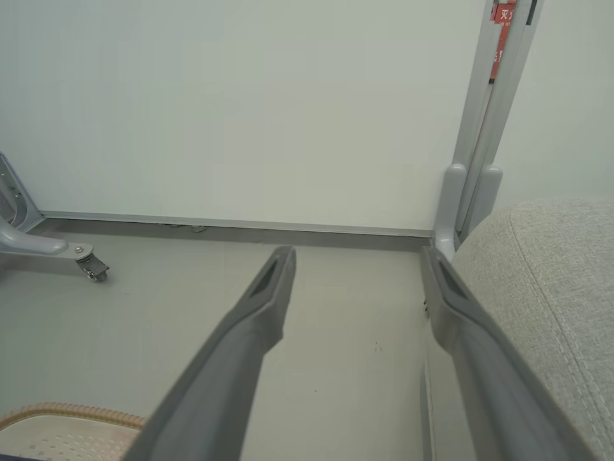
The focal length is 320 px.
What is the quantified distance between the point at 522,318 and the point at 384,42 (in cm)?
45.0

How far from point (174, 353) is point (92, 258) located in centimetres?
29.6

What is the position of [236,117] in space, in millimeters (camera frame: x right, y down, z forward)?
(-127, -206, 591)

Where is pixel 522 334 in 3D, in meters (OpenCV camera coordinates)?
(0.146, 0.071, 0.195)

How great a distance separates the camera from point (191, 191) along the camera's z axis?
70.5 cm

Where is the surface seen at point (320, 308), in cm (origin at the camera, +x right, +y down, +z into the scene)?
(2.8, 15.1, 61.0)

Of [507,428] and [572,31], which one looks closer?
[507,428]

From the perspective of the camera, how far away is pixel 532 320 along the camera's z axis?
0.194m

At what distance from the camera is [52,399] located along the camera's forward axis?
20.49 inches

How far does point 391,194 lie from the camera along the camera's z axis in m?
0.627

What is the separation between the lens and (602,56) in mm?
416

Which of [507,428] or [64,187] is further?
[64,187]

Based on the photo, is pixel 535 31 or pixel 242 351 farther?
pixel 535 31

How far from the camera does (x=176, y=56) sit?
546mm

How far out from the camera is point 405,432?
1.395 ft

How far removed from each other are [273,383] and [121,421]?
0.222m

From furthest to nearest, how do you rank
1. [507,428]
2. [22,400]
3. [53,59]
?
1. [53,59]
2. [22,400]
3. [507,428]

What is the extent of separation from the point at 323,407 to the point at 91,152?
0.670 m

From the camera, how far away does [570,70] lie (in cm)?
43.8

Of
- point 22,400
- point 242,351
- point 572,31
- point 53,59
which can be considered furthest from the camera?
point 53,59

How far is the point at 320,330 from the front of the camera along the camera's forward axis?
22.53 inches

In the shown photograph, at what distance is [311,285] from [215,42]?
1.535 feet

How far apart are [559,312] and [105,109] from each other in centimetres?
75.2
